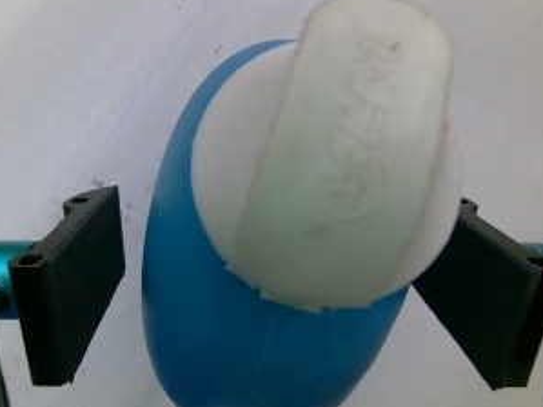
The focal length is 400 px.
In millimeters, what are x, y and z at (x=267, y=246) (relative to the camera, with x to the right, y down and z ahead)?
(-1, 7, 66)

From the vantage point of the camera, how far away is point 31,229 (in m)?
0.220

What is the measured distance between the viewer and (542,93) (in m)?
0.266

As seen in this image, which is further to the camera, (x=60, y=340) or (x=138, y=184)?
(x=138, y=184)

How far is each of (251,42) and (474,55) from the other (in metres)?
0.143

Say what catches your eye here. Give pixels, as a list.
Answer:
- bottle [244,347]

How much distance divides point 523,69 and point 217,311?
0.902 feet

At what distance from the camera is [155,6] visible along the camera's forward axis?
0.247 meters

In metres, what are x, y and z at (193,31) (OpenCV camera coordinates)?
(-0.050, -0.110, 0.247)

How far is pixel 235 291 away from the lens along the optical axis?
0.255 feet

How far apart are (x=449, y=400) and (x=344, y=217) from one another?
22.0cm

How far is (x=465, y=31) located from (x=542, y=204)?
118 mm

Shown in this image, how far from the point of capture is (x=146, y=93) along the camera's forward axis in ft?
0.783

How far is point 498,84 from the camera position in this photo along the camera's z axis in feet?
0.864

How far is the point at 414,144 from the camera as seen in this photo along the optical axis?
6.3 cm

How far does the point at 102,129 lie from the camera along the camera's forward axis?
9.18 inches

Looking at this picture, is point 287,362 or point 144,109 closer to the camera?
point 287,362

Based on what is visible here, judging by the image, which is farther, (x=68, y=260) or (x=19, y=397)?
(x=19, y=397)
